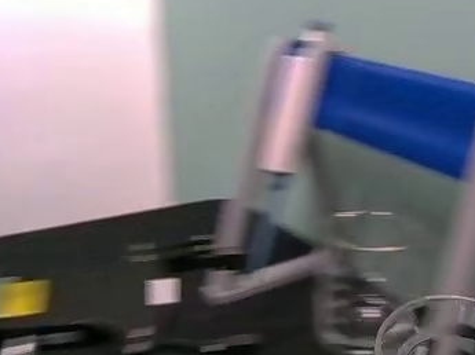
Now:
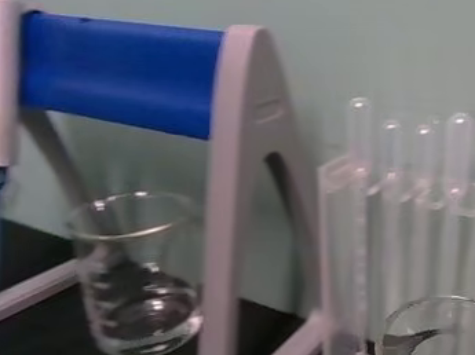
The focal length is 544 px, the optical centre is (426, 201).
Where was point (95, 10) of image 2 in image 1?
[376, 52]
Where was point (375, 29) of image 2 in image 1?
out of view
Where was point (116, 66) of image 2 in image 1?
[395, 105]
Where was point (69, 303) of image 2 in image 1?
[303, 293]
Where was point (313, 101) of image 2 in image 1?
out of view
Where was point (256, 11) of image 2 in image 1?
out of view
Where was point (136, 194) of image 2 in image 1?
[378, 213]
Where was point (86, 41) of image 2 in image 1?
[375, 81]
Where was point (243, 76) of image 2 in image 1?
out of view
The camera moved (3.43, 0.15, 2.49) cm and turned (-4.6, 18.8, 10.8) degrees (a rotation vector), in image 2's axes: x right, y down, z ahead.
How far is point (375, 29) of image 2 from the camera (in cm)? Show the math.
Match in image 1: out of view, so can't triangulate
Depth: about 38.7 cm
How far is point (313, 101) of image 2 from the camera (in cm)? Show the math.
Match in image 1: out of view, so can't triangulate
Depth: about 43.1 cm
